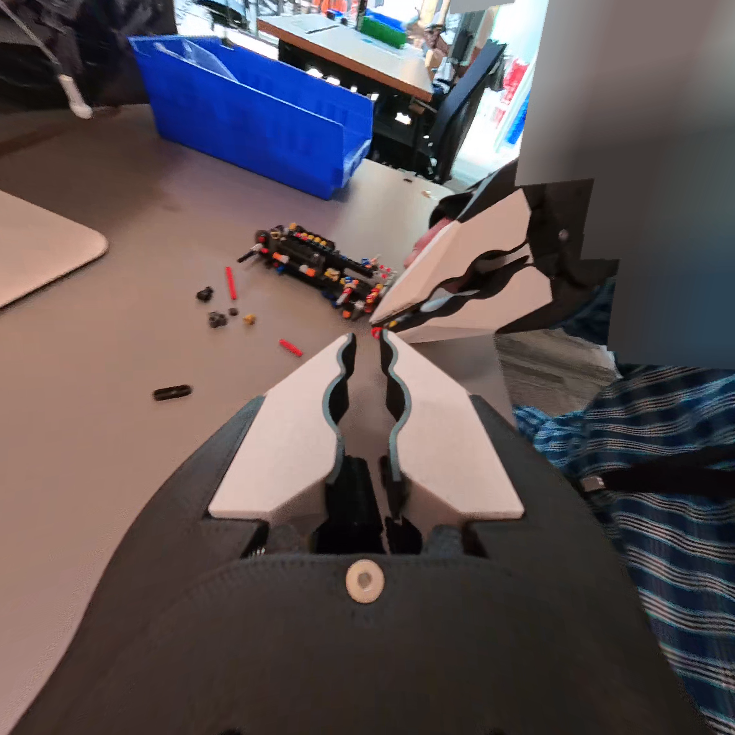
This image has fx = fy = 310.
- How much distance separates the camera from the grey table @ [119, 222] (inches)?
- Maybe 12.7 inches.
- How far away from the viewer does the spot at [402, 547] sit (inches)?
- I'd estimate 8.1 inches.
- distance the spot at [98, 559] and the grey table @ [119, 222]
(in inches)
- They're about 12.6 inches apart.
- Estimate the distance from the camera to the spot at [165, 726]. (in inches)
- Close to 1.4 inches.
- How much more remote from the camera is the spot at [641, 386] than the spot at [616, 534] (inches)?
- It's 2.6 inches deeper.
